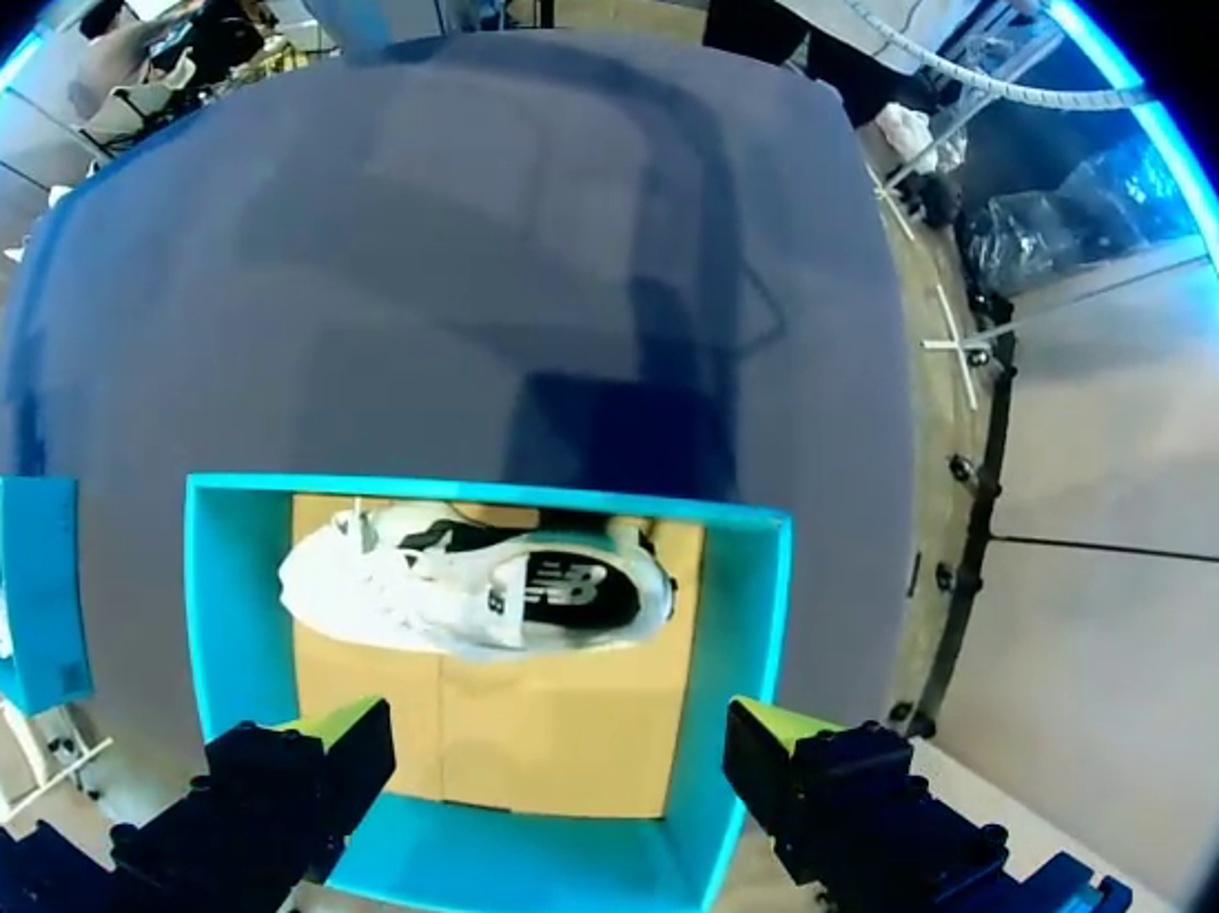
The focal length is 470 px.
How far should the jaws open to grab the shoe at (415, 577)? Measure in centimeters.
From the image, the width of the shoe at (415, 577) is estimated at 8.5 cm.
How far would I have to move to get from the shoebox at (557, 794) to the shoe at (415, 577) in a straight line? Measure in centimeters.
Measured in 3D, the distance from the shoebox at (557, 794) to the shoe at (415, 577) is 24.8 cm.
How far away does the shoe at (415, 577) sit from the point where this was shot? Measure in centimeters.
The camera is separated from the shoe at (415, 577) by 28.3 cm.
